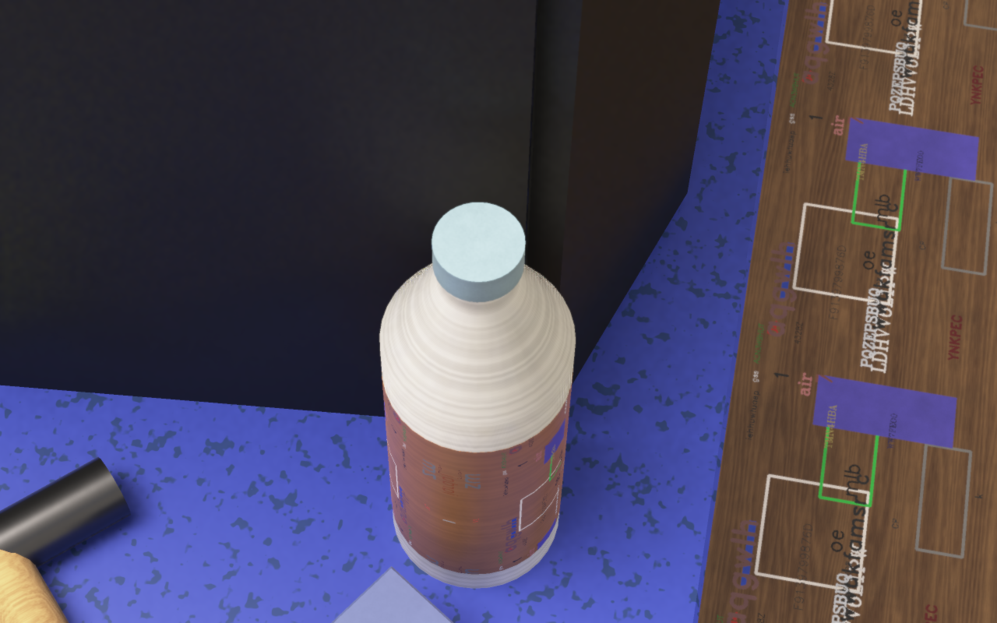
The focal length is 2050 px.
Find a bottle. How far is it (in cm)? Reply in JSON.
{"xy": [477, 403], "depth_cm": 69.0}
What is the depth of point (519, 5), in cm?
61.3
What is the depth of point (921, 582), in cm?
163.8
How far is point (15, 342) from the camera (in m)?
0.830
